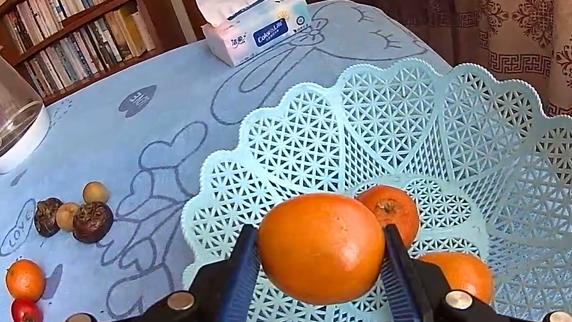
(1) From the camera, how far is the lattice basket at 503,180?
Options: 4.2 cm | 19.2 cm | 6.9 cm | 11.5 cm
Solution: 19.2 cm
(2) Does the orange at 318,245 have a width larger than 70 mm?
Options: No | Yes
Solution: No
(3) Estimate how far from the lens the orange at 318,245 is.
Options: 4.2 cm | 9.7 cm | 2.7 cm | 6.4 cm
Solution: 9.7 cm
